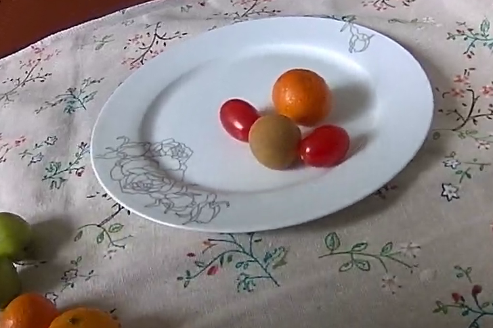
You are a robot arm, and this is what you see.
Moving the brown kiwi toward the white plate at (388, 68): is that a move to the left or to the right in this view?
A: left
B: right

B: right

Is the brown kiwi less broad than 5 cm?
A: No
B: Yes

B: Yes

